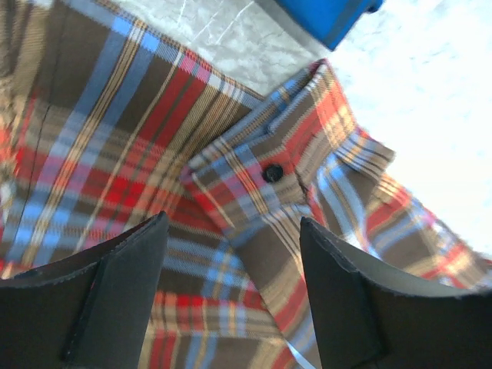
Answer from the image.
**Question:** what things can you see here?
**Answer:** a plaid shirt with a button, a blue object, a pale speckled surface and two gripper fingers

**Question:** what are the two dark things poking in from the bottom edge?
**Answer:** gripper fingers

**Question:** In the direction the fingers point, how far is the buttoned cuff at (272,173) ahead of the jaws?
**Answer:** Around 3.6 cm.

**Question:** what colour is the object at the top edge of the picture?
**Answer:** blue

